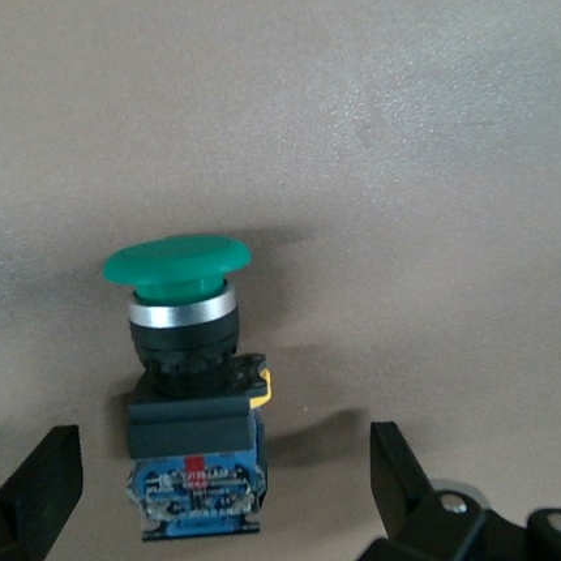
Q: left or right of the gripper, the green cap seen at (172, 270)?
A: left
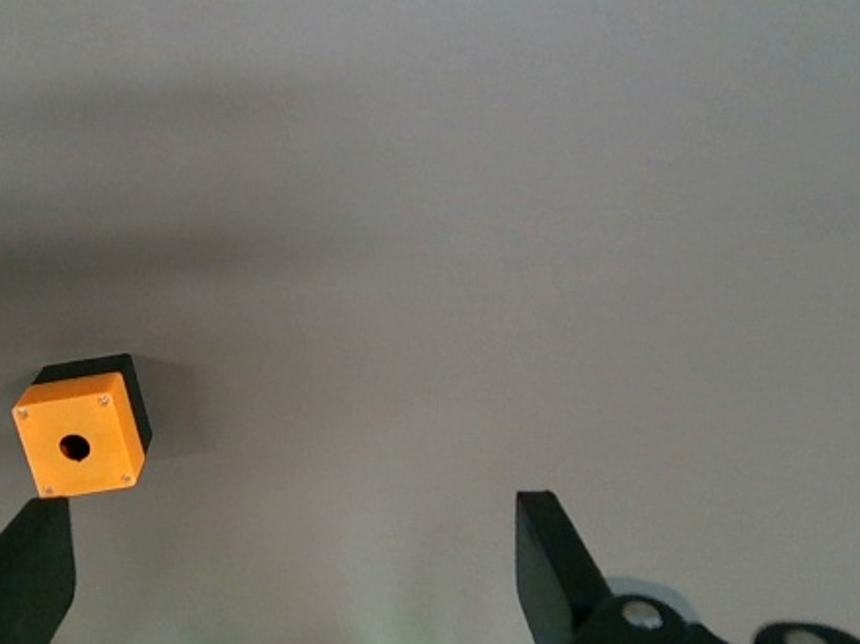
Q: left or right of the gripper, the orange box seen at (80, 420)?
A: left
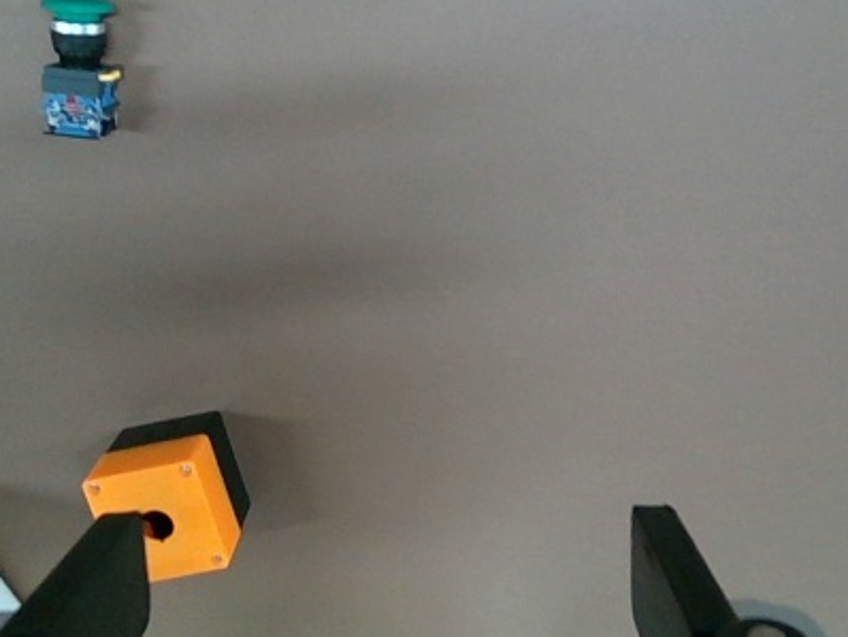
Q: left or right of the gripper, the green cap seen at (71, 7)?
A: left
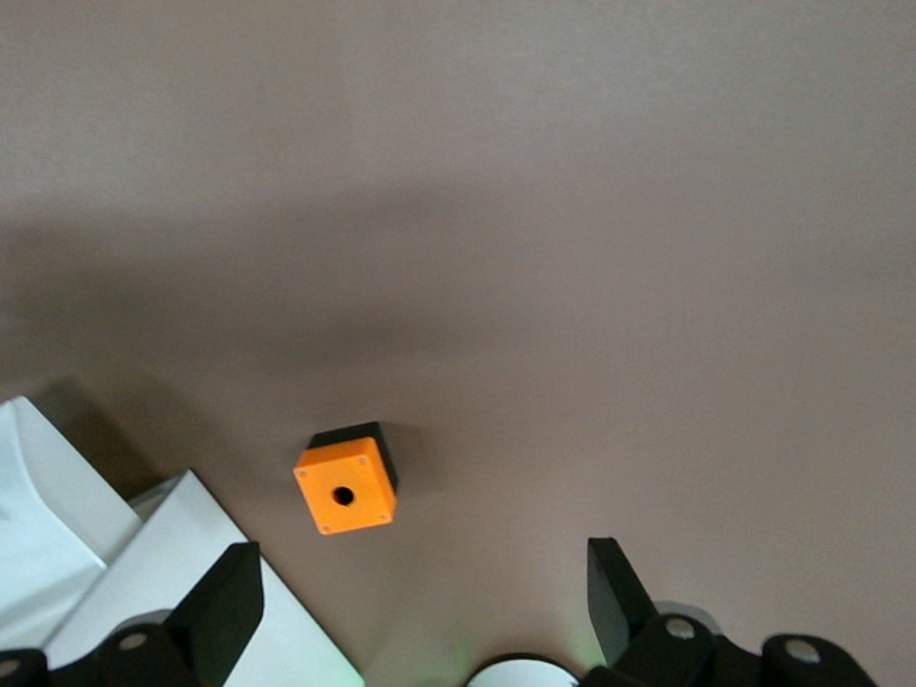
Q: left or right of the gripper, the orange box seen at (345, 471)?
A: left
